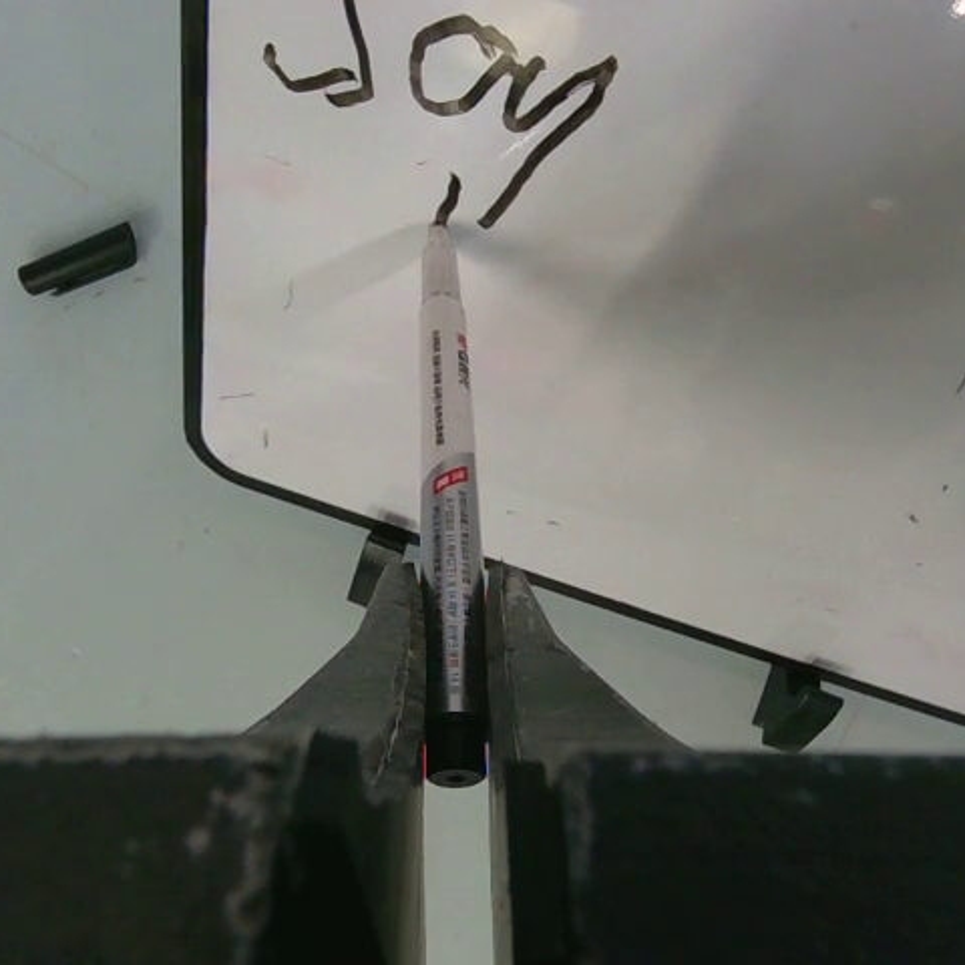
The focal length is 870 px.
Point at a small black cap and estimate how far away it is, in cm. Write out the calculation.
Location: (105, 252)
Opposite edges: (26, 288), (136, 240)
Apparent size = √((136 − 26)² + (288 − 240)²) = 120 px
Real size ≈ 4.2 cm
Depth = focal length × real size ÷ apparent size = 870 × 4.2 ÷ 120 = 30.4 cm
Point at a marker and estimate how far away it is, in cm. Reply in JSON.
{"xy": [449, 372], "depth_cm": 17.0}
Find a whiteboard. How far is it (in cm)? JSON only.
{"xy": [887, 280], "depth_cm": 18.9}
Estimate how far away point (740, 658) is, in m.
0.31
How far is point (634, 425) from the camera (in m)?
0.23
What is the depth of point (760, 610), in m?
0.28
